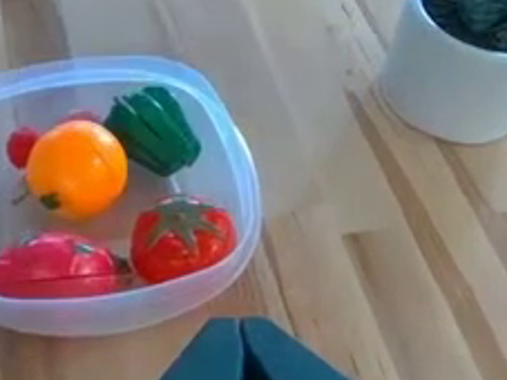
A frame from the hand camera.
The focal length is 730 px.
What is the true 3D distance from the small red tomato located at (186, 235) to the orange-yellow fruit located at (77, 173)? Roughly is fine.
3 in

